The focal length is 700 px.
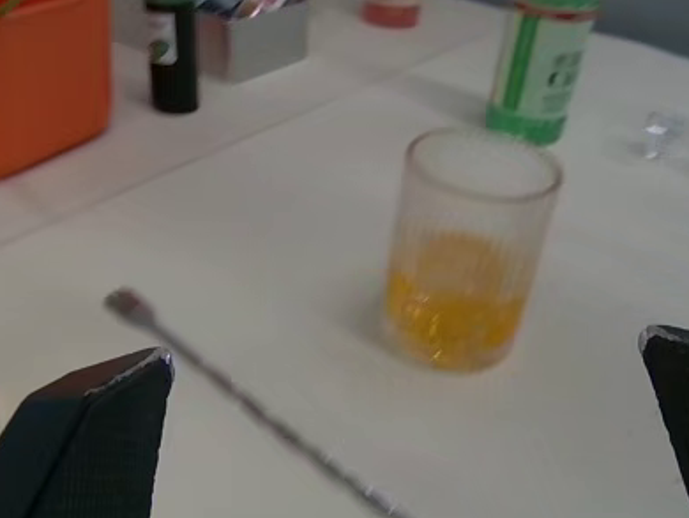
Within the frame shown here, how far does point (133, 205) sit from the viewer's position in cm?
42.6

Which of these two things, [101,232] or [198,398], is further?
[101,232]

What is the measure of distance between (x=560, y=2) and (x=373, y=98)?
169mm

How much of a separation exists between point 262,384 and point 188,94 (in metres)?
0.291

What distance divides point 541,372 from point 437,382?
0.054 meters

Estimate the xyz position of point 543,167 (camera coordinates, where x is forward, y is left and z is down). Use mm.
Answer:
(317, -90, -42)

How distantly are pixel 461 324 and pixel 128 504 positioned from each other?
0.245 metres

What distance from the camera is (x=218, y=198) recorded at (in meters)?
0.440

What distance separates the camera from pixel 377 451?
0.283m

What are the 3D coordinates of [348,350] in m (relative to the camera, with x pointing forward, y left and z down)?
(0.335, -0.002, 0.044)

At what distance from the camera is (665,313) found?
381 millimetres

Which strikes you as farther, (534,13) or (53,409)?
(534,13)

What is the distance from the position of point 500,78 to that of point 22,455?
1.704 ft

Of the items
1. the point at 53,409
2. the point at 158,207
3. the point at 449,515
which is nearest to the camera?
the point at 53,409

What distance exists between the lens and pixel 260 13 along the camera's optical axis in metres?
0.581

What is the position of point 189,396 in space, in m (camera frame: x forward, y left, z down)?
(0.300, 0.068, 0.060)

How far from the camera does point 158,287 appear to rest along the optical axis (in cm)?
36.2

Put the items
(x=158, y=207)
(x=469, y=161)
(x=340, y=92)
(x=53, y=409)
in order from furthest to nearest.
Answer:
(x=340, y=92), (x=158, y=207), (x=469, y=161), (x=53, y=409)

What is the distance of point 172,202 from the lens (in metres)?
0.432

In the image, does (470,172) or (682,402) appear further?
(470,172)

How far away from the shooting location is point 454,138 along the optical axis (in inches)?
12.83

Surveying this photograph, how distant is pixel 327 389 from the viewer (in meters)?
0.312

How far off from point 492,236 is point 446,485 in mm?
103
